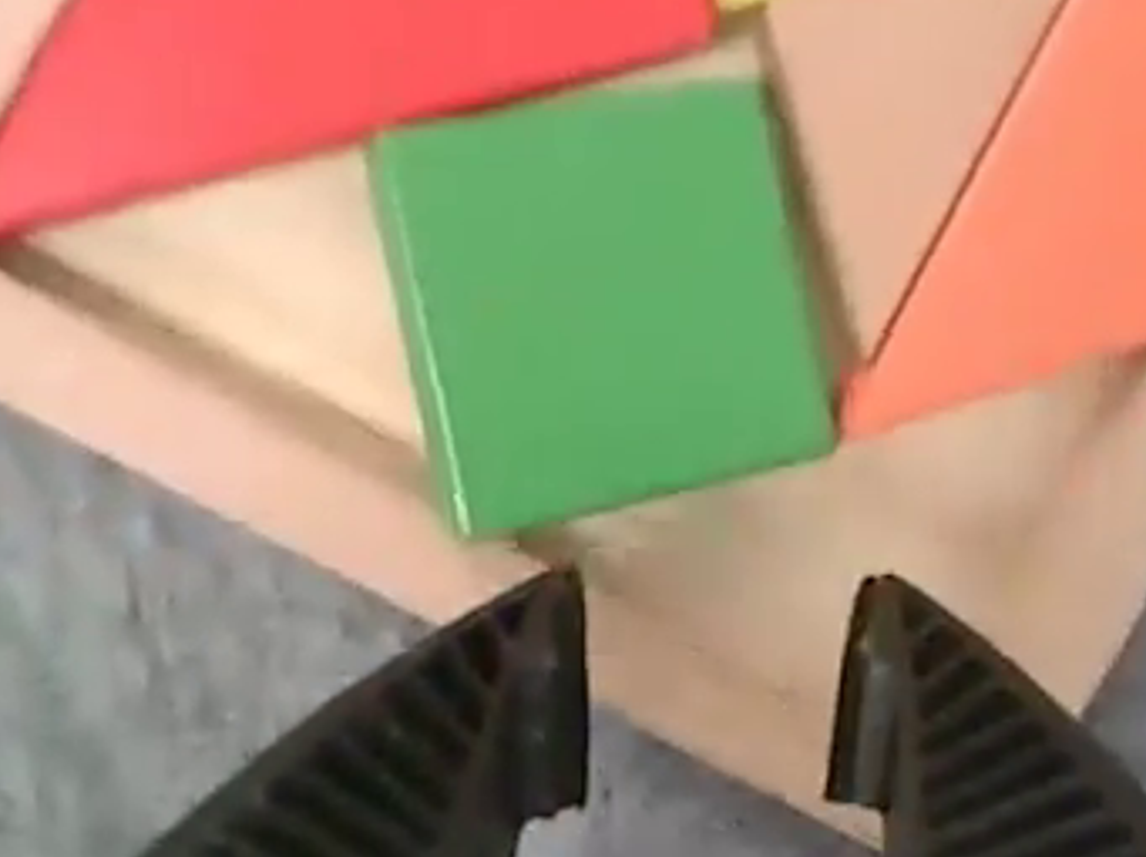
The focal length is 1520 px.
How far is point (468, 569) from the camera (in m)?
0.14
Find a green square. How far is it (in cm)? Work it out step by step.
Position in the image: (593, 260)
Edge pixels: (559, 95), (644, 496)
Size in the image = sqrt((644 - 559)^2 + (496 - 95)^2) = 410 px
Real size: about 3.7 cm
Depth = focal length * real size / size in the image = 1520 * 3.7 / 410 = 13.7 cm
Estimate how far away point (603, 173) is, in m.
0.14
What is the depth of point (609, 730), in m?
0.15
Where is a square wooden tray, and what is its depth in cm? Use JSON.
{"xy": [213, 344], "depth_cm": 14.2}
